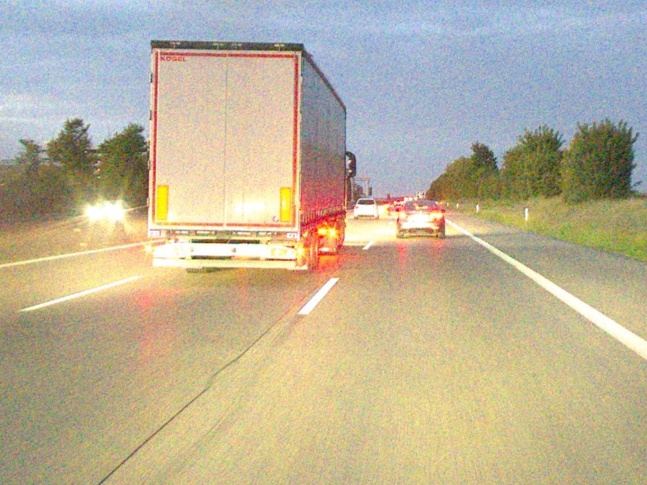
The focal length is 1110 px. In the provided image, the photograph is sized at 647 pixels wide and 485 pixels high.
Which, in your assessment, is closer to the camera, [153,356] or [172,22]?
[153,356]

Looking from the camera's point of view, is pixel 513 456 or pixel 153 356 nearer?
pixel 513 456

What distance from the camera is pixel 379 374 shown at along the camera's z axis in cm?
973

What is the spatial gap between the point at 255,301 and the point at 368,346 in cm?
535

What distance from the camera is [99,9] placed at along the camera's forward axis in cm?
1743

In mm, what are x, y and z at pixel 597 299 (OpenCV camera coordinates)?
(4155, 841, 16613)

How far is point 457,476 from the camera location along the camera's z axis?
20.2 feet

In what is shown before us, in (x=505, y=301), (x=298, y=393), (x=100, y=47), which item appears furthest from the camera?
(x=100, y=47)

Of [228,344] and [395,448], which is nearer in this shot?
[395,448]

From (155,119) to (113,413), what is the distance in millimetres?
10033

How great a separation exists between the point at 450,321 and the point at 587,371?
13.7 feet

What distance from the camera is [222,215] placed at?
57.9 ft

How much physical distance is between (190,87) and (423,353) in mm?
8060

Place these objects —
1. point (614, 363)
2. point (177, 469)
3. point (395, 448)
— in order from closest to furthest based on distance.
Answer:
point (177, 469), point (395, 448), point (614, 363)

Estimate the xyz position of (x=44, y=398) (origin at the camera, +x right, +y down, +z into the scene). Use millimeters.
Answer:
(-2088, 1117, 8690)

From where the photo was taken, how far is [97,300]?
16.6 m

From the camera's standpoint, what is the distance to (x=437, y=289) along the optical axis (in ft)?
61.0

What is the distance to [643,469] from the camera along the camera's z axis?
6259 mm

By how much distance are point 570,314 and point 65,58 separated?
8.47 meters

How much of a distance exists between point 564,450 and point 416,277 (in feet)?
47.5

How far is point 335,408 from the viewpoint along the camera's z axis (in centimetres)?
817

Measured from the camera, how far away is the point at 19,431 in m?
7.51

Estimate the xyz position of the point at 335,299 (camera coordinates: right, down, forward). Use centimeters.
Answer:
(18, 82, 1669)
